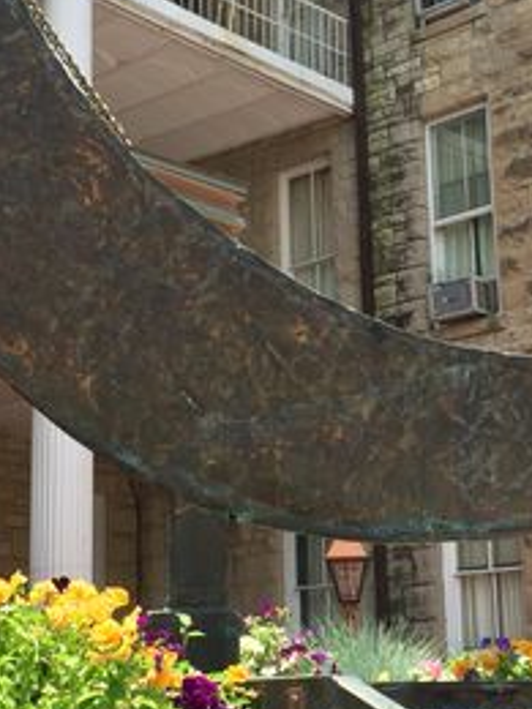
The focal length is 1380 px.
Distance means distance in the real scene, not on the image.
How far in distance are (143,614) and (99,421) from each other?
31.8 inches

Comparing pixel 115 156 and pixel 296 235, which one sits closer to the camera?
pixel 115 156

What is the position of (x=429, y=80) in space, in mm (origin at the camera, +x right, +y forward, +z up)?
(1657, 13908, 2774)

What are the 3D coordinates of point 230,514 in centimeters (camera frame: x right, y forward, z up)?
(-9, 338, -39)

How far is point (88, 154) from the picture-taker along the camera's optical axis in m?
3.15

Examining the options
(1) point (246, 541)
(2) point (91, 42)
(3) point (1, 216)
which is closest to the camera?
(3) point (1, 216)

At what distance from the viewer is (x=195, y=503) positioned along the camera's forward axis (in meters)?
3.36

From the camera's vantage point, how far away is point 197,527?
3.68 metres

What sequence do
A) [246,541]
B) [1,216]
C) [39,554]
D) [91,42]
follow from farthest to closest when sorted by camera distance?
[246,541], [91,42], [39,554], [1,216]

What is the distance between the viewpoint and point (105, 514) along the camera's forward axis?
1651 centimetres

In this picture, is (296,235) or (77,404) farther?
(296,235)

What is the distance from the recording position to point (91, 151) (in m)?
3.15

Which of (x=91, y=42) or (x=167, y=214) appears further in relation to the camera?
(x=91, y=42)

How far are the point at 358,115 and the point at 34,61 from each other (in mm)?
11679

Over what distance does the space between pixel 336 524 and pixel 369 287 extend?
10.7 meters

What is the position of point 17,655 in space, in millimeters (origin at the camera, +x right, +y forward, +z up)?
(-530, 2959, -644)

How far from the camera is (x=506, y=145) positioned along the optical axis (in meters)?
13.1

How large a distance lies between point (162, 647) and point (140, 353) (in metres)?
0.71

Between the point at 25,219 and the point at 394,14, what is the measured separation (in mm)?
11924

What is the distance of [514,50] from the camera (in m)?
13.2

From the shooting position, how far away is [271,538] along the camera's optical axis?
14.2 m

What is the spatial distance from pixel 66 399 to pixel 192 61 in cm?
1057

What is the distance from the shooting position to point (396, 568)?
13.1 metres
